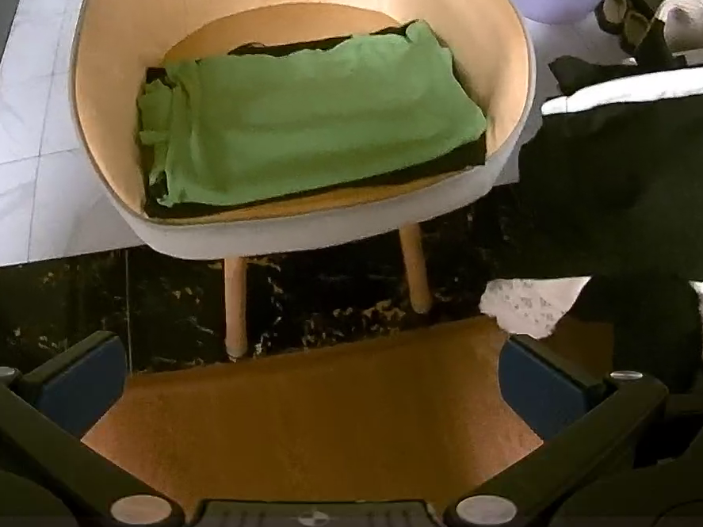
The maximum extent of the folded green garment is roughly 40.7 cm.
